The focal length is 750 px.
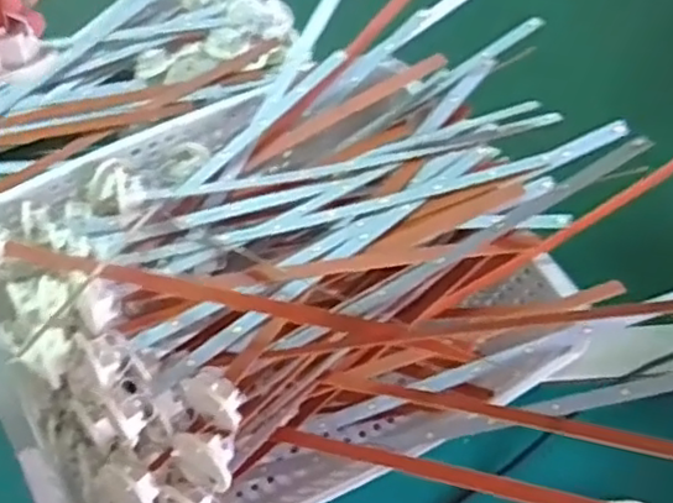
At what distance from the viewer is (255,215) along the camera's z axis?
0.494 m

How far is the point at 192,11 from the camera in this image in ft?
2.223

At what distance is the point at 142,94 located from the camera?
0.634 metres

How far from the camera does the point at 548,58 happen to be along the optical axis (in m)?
0.843

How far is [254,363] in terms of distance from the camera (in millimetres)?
417

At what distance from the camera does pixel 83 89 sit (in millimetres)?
638

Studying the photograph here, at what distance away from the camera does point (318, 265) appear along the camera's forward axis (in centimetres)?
45.6

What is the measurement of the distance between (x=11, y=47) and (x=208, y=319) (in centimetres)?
20.9

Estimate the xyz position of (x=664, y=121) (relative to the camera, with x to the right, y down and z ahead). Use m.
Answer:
(0.295, -0.117, 0.817)

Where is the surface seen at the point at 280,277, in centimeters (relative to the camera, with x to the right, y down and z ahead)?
(-3.7, 1.6, 44.8)

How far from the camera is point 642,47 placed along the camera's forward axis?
2.731ft

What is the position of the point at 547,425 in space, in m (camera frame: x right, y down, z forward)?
(0.109, 0.097, 0.437)

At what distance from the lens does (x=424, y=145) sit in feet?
1.749
